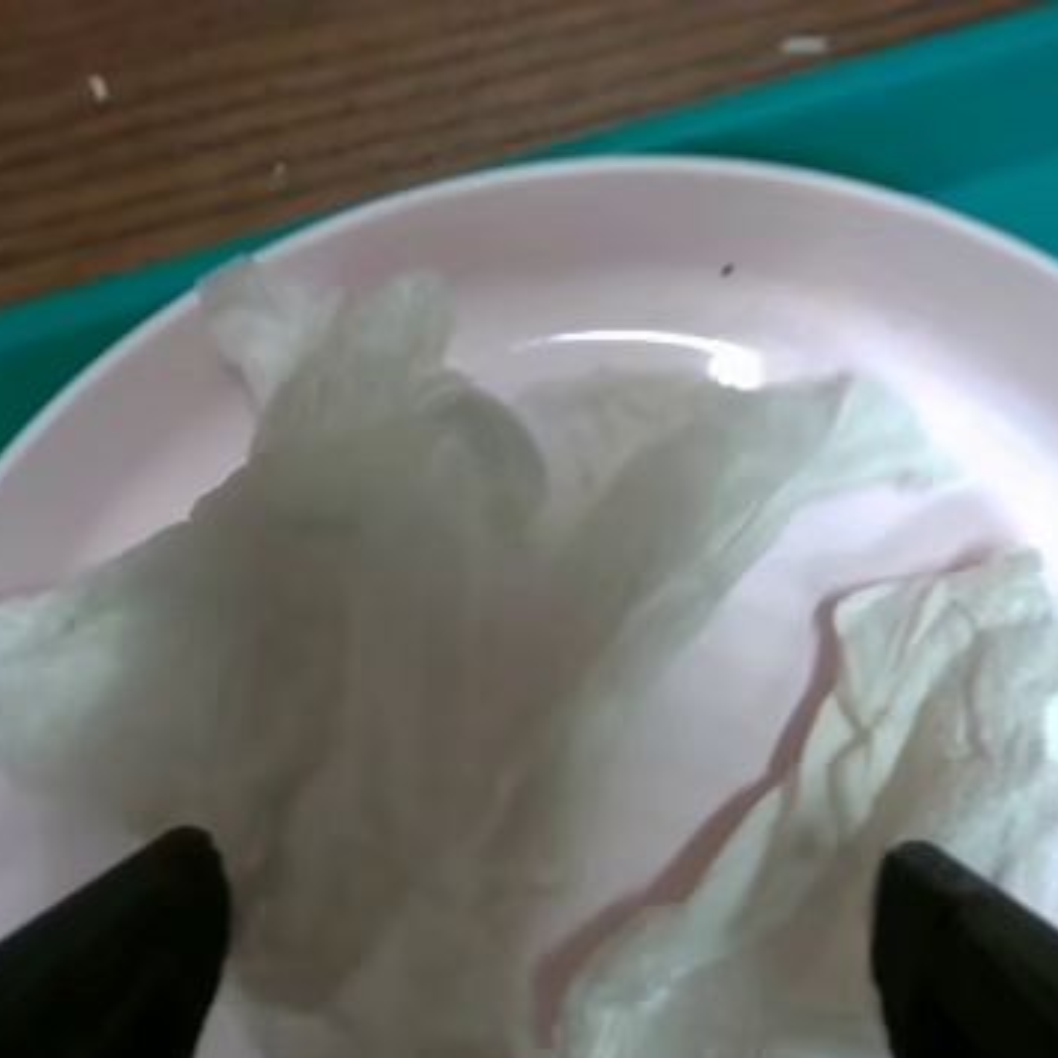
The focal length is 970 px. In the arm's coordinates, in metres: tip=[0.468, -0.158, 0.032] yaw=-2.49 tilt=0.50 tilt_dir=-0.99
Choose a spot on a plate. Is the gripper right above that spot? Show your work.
Plate: at (752, 272)
Where the gripper would land: (538, 817)
Error right in the image ≈ 0.024 m
Error up in the image ≈ 0.066 m
Image right, in the arm's axes = (cos(yaw), sin(yaw)) = (cos(-2.49), sin(-2.49)) = (-0.795, -0.606)
Image up, in the arm's axes = (-sin(yaw), cos(yaw)) = (0.606, -0.795)
Move = error right × image right + error up × image up = 0.024 × (-0.795, -0.606) + 0.066 × (0.606, -0.795) = (0.021, -0.067) m
Goal = tip + move = (0.468, -0.158) + (0.021, -0.067) = (0.489, -0.225) m
Distance to move = √(0.021² + (-0.067)²) = 0.070 m
Lined up (within 0.02 m)? 0.070 ≥ 0.02, so no
